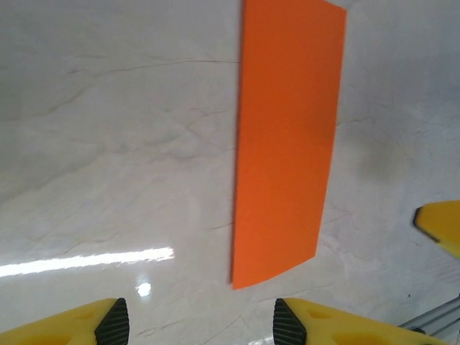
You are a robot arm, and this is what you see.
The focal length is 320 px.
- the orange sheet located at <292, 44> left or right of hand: Right.
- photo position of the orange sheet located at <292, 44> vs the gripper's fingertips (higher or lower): Higher.
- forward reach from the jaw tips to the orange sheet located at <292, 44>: 15.6 cm.
